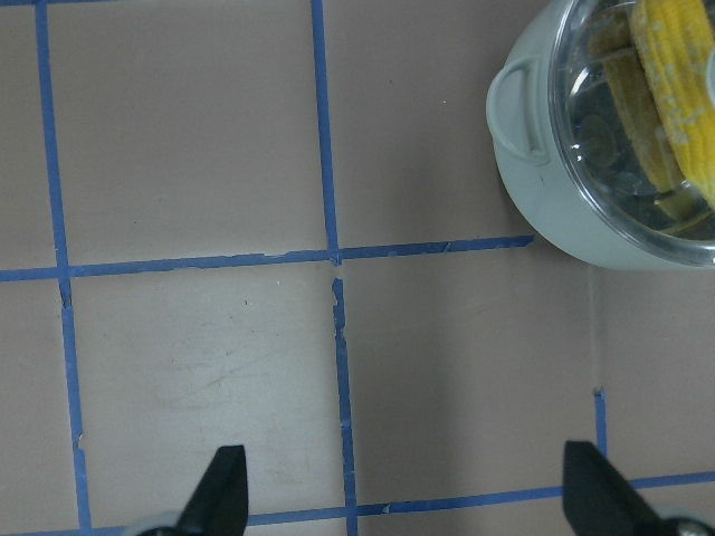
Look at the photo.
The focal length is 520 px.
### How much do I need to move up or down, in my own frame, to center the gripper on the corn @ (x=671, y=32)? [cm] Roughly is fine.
Just 21 cm up.

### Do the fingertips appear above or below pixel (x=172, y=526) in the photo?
The fingertips appear above pixel (x=172, y=526) in the photo.

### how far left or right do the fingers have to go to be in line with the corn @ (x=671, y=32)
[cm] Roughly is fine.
For the corn @ (x=671, y=32): 21 cm right.

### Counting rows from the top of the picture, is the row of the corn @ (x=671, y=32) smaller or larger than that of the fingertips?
The row number is smaller for the corn @ (x=671, y=32).

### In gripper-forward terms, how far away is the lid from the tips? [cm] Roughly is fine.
Around 29 cm to go.

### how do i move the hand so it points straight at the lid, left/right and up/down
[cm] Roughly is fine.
Jog 21 cm right and 18 cm up.

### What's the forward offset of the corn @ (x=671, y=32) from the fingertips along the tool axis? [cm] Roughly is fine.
About 24 cm.

